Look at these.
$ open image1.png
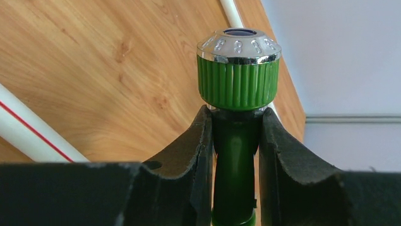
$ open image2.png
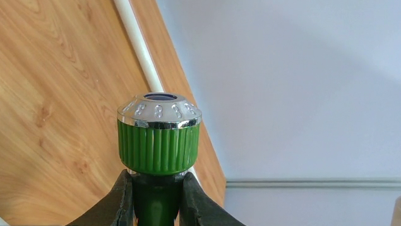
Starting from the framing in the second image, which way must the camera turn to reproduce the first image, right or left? Left
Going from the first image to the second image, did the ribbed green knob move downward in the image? Yes
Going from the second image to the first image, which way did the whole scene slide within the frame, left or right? Right
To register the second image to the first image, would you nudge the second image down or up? Up
